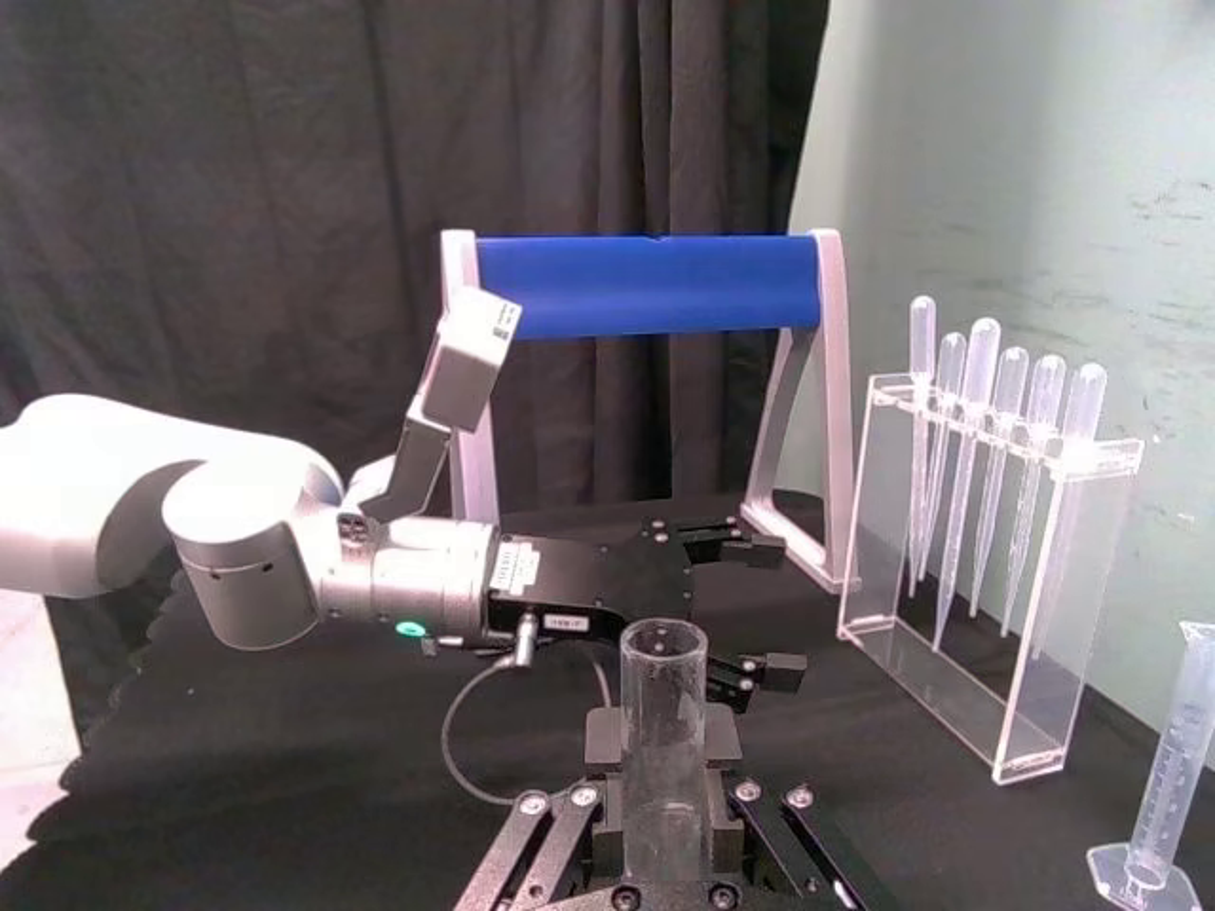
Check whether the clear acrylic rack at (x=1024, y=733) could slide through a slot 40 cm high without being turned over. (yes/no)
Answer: Yes
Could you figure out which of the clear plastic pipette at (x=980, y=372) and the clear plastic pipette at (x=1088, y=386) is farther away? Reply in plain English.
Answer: The clear plastic pipette at (x=980, y=372) is the more distant one.
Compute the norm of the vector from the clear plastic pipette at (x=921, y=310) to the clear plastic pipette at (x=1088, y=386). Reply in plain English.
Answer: About 11.9 cm apart.
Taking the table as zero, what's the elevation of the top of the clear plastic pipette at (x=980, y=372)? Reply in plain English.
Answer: Its top is 23.2 cm up.
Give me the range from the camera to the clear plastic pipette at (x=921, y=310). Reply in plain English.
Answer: 44.8 cm, roughly.
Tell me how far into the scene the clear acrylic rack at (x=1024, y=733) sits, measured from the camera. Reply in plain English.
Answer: 39.9 cm or so.
